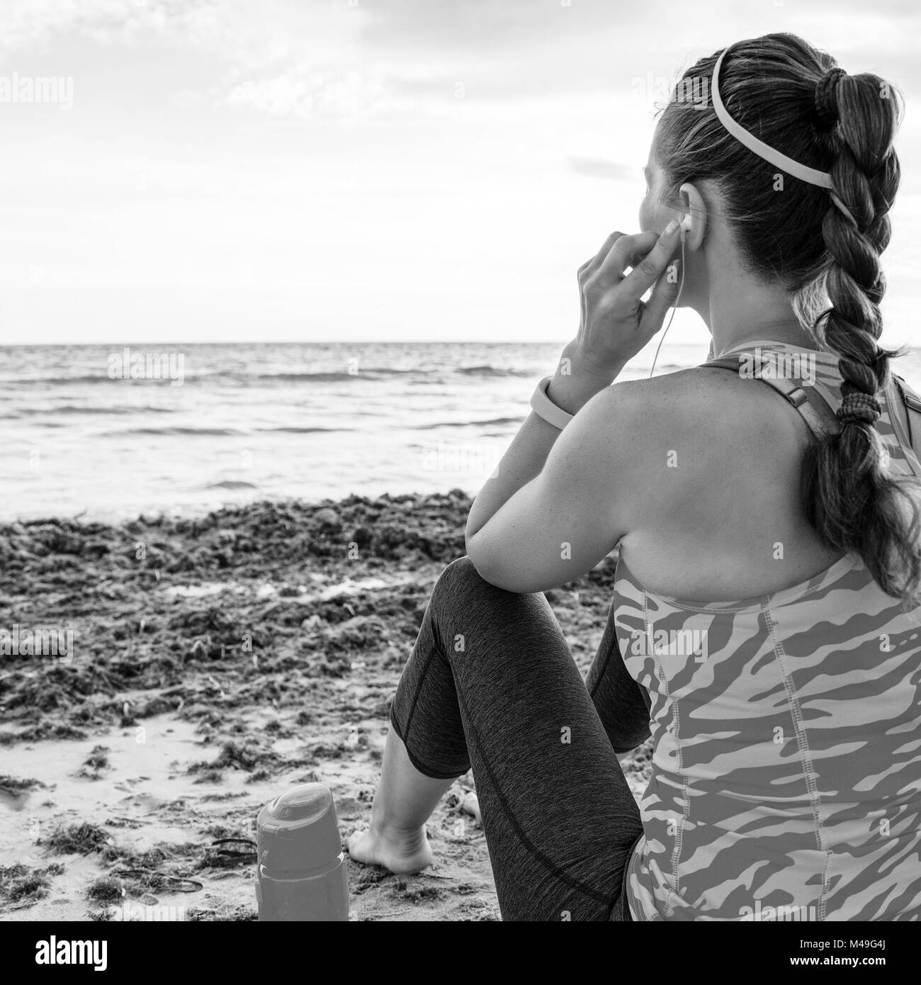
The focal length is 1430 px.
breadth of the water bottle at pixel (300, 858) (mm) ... 69
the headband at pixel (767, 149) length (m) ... 0.169
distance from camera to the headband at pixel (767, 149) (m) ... 1.209
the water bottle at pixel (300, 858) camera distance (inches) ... 44.8
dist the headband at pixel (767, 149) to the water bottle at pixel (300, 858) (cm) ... 70.0
